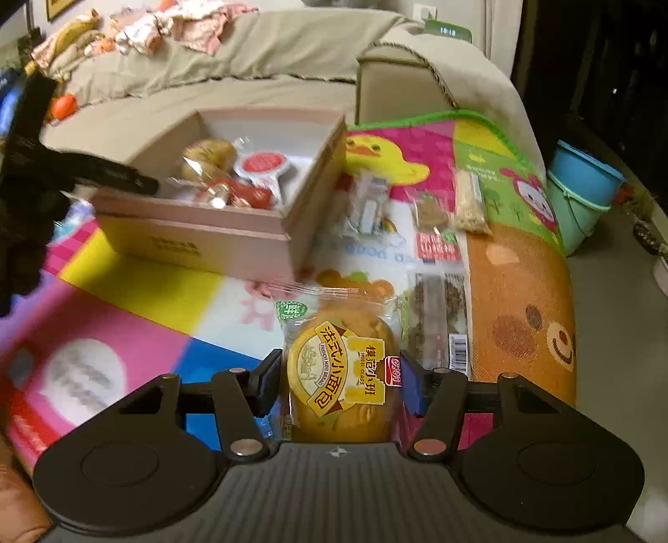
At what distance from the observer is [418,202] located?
292 mm

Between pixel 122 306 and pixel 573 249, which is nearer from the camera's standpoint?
pixel 122 306

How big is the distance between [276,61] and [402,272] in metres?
1.022

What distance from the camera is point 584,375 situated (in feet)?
2.350

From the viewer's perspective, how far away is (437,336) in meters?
0.199

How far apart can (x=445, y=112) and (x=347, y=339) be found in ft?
1.367

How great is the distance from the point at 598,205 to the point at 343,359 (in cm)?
119.5

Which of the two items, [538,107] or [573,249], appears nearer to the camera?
[538,107]

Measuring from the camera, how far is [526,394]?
0.242 ft

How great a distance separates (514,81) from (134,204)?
0.822 meters

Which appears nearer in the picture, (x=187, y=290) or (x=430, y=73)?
(x=187, y=290)

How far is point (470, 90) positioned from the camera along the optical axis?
0.354m

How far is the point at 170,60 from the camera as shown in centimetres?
89.8

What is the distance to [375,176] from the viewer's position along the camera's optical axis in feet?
1.062

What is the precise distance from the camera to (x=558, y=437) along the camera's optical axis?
1.96 inches

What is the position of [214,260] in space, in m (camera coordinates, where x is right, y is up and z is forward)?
(-0.092, 0.016, 0.221)

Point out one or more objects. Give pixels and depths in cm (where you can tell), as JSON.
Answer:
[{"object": "dark bar", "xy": [439, 309], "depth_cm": 21.3}, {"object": "mat", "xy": [521, 292], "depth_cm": 22.9}, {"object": "wrapped mini bread packet", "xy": [342, 317]}, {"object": "clear packet", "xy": [368, 208]}, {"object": "blue bucket", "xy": [585, 196], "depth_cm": 79.9}, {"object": "oat bar", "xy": [469, 205], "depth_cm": 27.1}]

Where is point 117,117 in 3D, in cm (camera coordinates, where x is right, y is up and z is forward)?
(-75.3, 56.1, 75.7)
